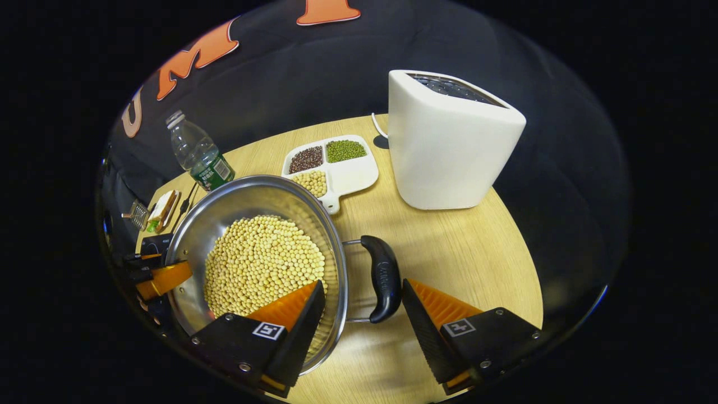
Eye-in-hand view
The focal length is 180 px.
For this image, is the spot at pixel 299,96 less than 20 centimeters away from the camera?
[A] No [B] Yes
A
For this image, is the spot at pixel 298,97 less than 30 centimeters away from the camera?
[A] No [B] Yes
A
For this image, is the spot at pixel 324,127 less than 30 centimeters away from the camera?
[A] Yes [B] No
B
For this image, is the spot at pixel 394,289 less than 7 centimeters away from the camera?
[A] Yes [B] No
B
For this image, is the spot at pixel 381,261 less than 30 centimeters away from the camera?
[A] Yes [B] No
A
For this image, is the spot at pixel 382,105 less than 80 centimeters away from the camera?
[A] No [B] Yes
B
